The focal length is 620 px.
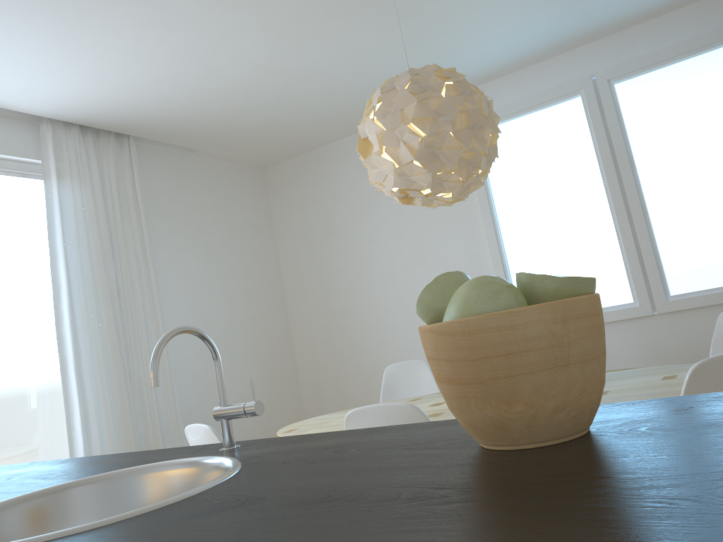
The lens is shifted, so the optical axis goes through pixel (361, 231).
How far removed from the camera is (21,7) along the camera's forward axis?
104 inches

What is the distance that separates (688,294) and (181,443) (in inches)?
128

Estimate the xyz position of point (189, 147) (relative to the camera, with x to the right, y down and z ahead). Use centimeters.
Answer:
(-129, -63, 468)

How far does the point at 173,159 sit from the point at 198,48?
1557 mm

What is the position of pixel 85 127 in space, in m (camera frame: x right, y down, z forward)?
(-1.77, -0.67, 4.00)

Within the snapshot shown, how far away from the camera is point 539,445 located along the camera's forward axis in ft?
2.08

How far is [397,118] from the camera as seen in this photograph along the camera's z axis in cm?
255

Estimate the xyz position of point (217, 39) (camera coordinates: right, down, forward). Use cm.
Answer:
(-74, -98, 320)

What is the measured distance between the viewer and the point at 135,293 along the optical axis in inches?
157

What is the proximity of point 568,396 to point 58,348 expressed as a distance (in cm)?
350

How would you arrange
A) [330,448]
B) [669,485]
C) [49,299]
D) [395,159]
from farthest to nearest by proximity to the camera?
[49,299] → [395,159] → [330,448] → [669,485]

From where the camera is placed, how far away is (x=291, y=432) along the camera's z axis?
9.46 feet

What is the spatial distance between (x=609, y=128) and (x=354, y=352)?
98.6 inches

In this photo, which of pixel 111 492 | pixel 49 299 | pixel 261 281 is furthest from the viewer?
pixel 261 281

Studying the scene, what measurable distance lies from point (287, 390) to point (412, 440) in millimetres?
4449

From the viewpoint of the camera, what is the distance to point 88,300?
12.0 ft

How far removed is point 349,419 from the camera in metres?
1.81

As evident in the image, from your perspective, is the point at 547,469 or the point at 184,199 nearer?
the point at 547,469

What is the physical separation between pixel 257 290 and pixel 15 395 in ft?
6.68

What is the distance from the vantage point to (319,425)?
2.95 meters

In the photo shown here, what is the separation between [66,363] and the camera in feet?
11.5

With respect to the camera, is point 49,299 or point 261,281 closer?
point 49,299

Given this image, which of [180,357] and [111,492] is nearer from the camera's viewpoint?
[111,492]
